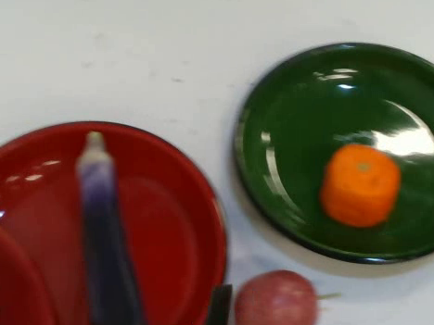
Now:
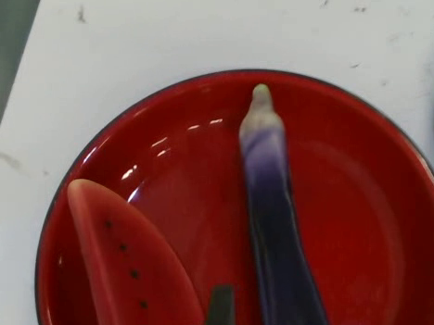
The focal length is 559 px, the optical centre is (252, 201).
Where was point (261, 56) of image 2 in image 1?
[104, 112]
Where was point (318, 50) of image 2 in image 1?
[147, 109]
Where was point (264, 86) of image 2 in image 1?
[98, 133]
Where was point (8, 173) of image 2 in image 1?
out of view
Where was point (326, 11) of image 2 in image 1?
[155, 81]
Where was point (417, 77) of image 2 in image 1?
[217, 128]
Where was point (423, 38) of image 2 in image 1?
[222, 101]
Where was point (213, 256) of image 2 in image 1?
[58, 260]
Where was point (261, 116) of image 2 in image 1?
[93, 154]
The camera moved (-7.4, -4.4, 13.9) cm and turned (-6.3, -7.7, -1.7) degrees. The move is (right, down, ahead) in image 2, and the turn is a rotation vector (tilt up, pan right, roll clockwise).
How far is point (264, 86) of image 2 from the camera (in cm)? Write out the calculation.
Same point in image 1: (98, 133)
Lens distortion: small
Without the rotation = (98, 133) rotated by (6.3, 7.7, 1.7) degrees = (177, 69)
Parallax in x = 177 − 264 = -87 px
Pixels from centre = 177 − 252 = -75 px
Depth = (focal length × move right − pixels from centre × move ahead) / parallax = (559 × (-7.4) − (-75) × 13.9) / (-87) = (-4136.6 − (-1042.5)) / (-87) = -3094.1 / (-87) = 35.6 cm
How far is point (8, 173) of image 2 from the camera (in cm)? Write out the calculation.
Same point in image 1: out of view, so can't triangulate
Depth by eye ≈ 40.6 cm
